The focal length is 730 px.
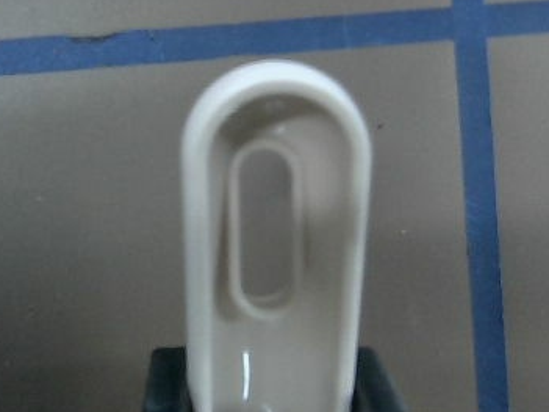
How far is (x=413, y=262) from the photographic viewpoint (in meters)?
0.22

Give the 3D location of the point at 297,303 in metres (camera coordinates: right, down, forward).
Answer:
(0.005, 0.020, 0.149)

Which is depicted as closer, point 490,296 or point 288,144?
point 288,144

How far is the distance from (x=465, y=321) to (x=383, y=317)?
25 millimetres

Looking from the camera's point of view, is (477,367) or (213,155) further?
(477,367)

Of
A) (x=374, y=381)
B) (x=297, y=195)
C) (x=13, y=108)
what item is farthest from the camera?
(x=13, y=108)

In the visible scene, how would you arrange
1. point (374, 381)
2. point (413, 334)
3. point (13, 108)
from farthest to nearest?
1. point (413, 334)
2. point (13, 108)
3. point (374, 381)

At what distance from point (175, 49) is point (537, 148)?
0.11m

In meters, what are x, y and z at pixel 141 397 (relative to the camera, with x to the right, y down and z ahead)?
(-0.040, 0.057, 0.217)

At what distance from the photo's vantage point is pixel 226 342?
14.9 centimetres

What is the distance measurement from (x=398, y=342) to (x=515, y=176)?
0.201ft

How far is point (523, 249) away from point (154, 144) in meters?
0.12

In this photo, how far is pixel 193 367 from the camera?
135 millimetres

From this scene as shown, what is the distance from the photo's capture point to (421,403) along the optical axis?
228 mm

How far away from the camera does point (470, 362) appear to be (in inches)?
9.02

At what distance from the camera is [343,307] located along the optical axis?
5.63 inches

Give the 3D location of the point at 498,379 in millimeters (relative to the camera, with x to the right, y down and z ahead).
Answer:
(68, 53, 231)

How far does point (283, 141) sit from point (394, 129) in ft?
0.25

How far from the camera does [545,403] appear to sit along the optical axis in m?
0.23

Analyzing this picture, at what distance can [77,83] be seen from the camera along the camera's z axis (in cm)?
20.8

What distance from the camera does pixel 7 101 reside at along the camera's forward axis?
20.5cm

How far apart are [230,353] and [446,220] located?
0.10 meters
